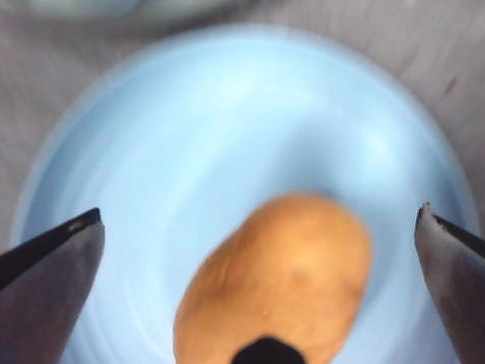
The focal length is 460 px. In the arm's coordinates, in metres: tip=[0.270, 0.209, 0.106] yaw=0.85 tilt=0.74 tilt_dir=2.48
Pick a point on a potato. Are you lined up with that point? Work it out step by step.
Potato: at (287, 278)
Going straight down, the gripper lands at: (264, 237)
Error right in the picture ≈ 0.008 m
Error up in the picture ≈ -0.014 m
Picture right, in the arm's axes = (cos(yaw), sin(yaw)) = (cos(0.85), sin(0.85)) = (0.660, 0.751)
Picture up, in the arm's axes = (-sin(yaw), cos(yaw)) = (-0.751, 0.660)
Move = error right × picture right + error up × picture up = 0.008 × (0.660, 0.751) + (-0.014) × (-0.751, 0.660) = (0.016, -0.003) m
New position = tip + move = (0.270, 0.209) + (0.016, -0.003) = (0.286, 0.206) m
Distance to move = √(0.016² + (-0.003)²) = 0.016 m
Lined up (within 0.02 m)? 0.016 < 0.02, so yes
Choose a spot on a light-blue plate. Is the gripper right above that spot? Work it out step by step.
Light-blue plate: at (224, 119)
Going straight down, the gripper lands at: (264, 237)
Error right in the picture ≈ -0.022 m
Error up in the picture ≈ 0.066 m
Picture right, in the arm's axes = (cos(yaw), sin(yaw)) = (cos(0.85), sin(0.85)) = (0.660, 0.751)
Picture up, in the arm's axes = (-sin(yaw), cos(yaw)) = (-0.751, 0.660)
Move = error right × picture right + error up × picture up = -0.022 × (0.660, 0.751) + 0.066 × (-0.751, 0.660) = (-0.064, 0.027) m
New position = tip + move = (0.270, 0.209) + (-0.064, 0.027) = (0.206, 0.236) m
Distance to move = √((-0.064)² + 0.027²) = 0.069 m
Lined up (within 0.02 m)? 0.069 ≥ 0.02, so no
